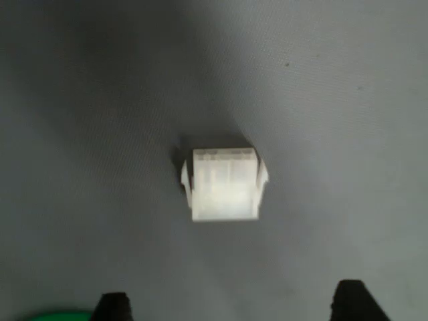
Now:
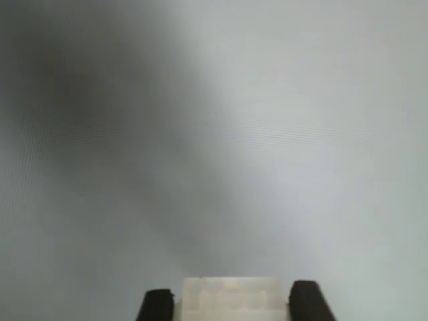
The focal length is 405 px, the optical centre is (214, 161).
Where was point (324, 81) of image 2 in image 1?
out of view
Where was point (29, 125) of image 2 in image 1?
[109, 50]
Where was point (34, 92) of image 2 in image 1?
[120, 10]
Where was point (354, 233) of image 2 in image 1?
out of view
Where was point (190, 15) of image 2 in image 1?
out of view
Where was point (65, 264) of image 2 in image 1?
[127, 213]
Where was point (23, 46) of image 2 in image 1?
out of view
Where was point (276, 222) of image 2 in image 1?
[366, 196]
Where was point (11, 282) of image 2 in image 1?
[68, 225]
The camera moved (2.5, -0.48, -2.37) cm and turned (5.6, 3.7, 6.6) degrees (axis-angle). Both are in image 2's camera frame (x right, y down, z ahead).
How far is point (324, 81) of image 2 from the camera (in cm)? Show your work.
Match in image 1: out of view, so can't triangulate
Depth by eye ≈ 17.3 cm
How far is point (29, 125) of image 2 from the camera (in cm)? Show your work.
Match in image 1: (109, 50)
Lens distortion: small
Corrected for the turn = (109, 50) rotated by (-5.6, -3.7, -6.6) degrees = (73, 104)
Shift in x = 73 - 29 = 44 px
Pixels from centre = 73 - 214 = -141 px
Depth = (focal length · move right - pixels from centre · move ahead) / shift = (405 · 2.5 - (-141) · (-2.37)) / 44 = (1012.5 - 334.17) / 44 = 678.33 / 44 = 15.4 cm
